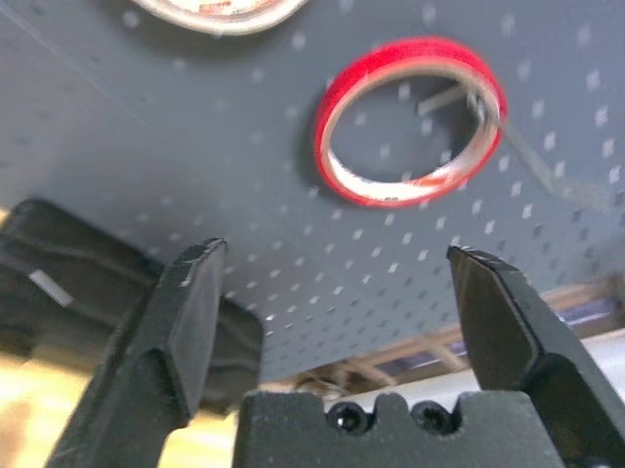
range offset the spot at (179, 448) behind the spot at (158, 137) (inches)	2.0
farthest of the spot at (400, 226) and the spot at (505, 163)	spot at (400, 226)
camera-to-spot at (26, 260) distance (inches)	7.7
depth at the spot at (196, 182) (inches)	8.6
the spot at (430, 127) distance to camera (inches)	7.8
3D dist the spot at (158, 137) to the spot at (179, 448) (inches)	7.7
